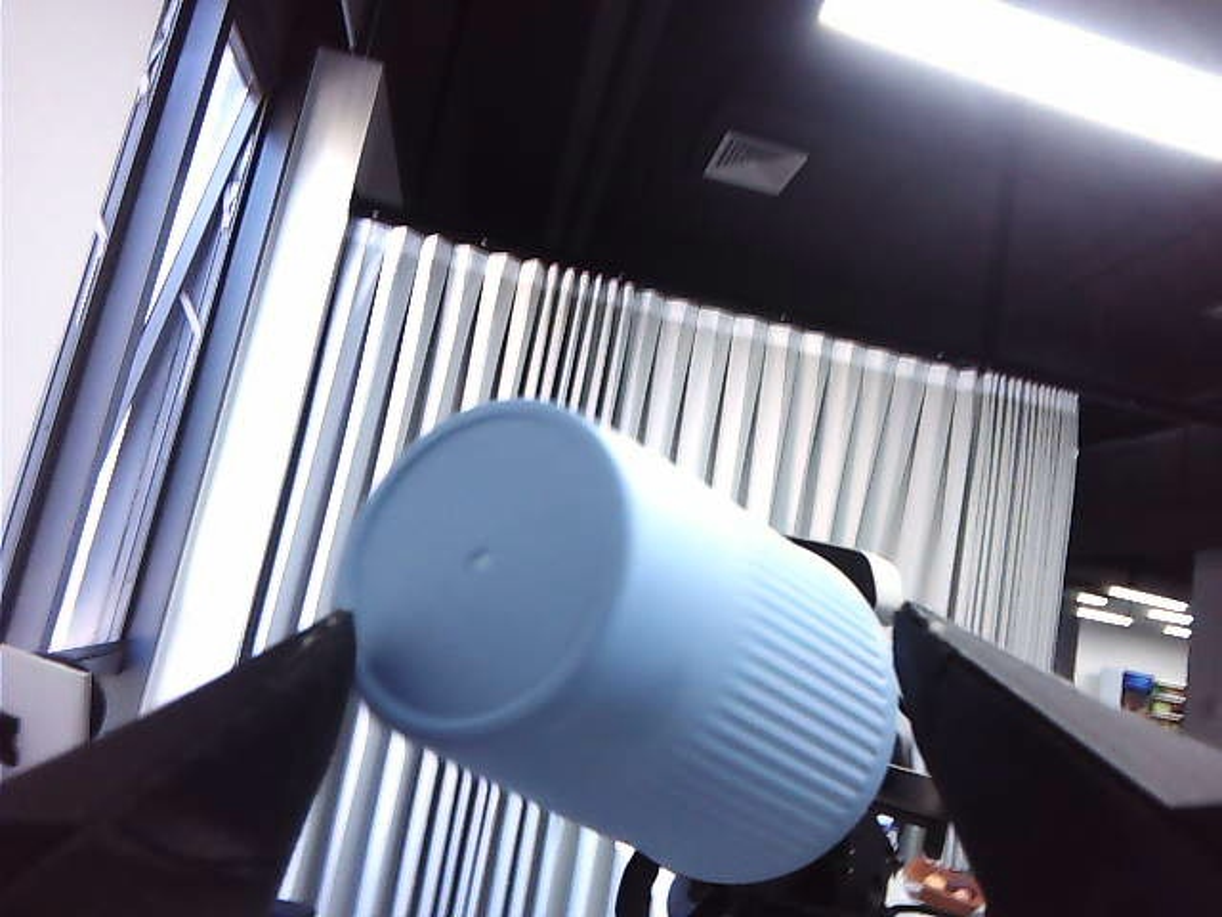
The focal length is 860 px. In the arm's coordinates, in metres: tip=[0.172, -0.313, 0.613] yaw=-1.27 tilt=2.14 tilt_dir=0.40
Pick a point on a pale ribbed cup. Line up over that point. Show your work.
Pale ribbed cup: pixel (631, 648)
Where the gripper would land: (605, 776)
Error right in the image ≈ 0.001 m
Error up in the image ≈ -0.015 m (as if seen from straight overhead; perspective puts the point's pixel above the landing spot)
Image right, in the arm's axes = (cos(yaw), sin(yaw)) = (cos(-1.27), sin(-1.27)) = (0.296, -0.955)
Image up, in the arm's axes = (-sin(yaw), cos(yaw)) = (0.955, 0.296)
Move = error right × image right + error up × image up = 0.001 × (0.296, -0.955) + (-0.015) × (0.955, 0.296) = (-0.014, -0.005) m
Goal = tip + move = (0.172, -0.313) + (-0.014, -0.005) = (0.158, -0.318) m
Length of the move = √((-0.014)² + (-0.005)²) = 0.015 m
Lined up before moving (within 0.02 m)? 0.015 < 0.02, so yes
